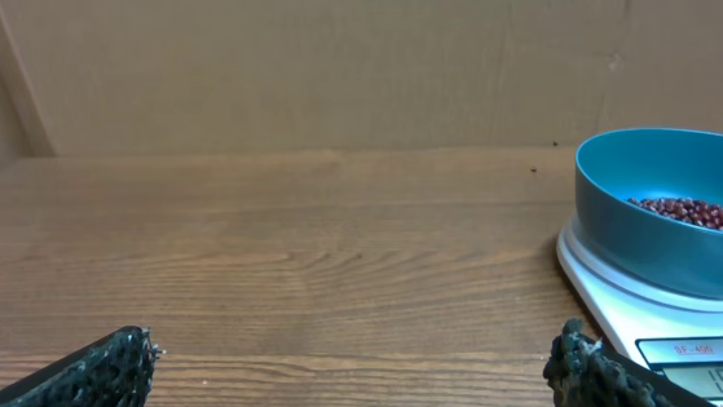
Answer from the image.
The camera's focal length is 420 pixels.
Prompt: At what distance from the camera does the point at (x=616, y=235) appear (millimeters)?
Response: 287 millimeters

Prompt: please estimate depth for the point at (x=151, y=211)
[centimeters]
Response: 48.5 centimeters

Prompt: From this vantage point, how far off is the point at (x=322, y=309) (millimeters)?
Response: 336 millimeters

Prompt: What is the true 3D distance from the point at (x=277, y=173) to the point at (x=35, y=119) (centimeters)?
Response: 39.0 centimeters

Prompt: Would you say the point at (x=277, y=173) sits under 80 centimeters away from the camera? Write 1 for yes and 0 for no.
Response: 1

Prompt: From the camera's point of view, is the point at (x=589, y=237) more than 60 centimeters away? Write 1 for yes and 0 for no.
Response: 0

